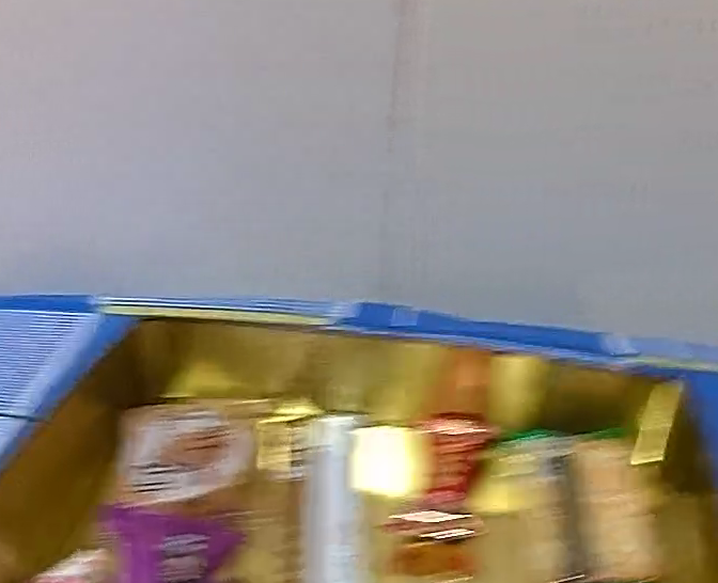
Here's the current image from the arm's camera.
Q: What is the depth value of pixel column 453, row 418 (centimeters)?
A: 31.0cm
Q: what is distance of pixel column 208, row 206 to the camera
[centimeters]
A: 44.9cm
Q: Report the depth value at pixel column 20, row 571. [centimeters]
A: 23.1cm
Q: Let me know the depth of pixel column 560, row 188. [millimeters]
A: 405mm
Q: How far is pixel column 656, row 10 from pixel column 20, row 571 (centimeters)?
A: 43.7cm
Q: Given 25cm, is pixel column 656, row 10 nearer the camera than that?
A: No
